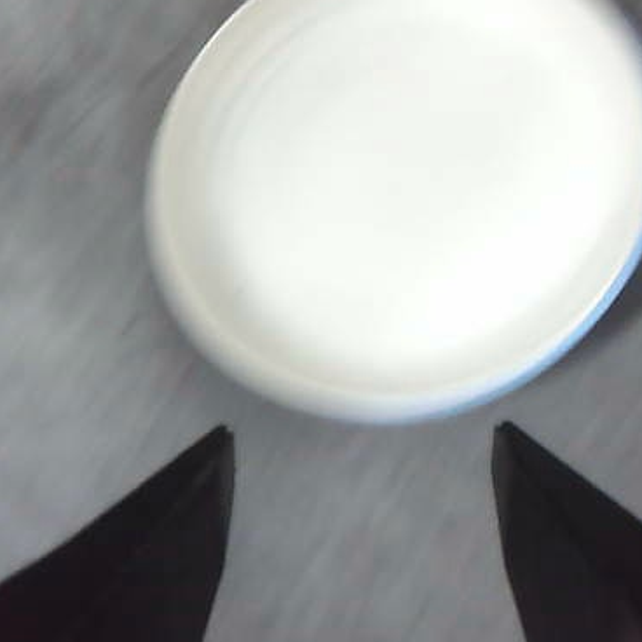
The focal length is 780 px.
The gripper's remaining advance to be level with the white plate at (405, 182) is 211 millimetres.
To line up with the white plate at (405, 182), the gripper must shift right.
